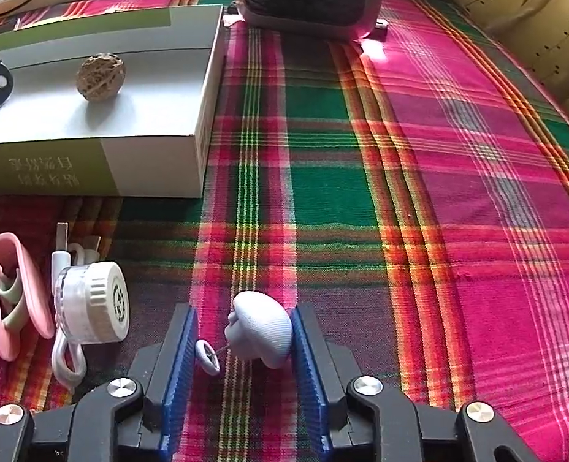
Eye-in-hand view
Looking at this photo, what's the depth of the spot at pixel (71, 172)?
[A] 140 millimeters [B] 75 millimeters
A
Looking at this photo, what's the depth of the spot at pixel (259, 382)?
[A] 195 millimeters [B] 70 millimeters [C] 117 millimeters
C
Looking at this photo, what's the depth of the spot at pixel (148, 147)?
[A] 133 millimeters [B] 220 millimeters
A
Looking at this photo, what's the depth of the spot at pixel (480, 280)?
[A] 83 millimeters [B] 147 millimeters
B
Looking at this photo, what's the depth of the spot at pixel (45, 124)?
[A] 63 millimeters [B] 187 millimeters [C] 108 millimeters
B
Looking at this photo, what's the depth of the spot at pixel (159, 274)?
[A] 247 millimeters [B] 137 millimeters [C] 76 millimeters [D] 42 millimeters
B
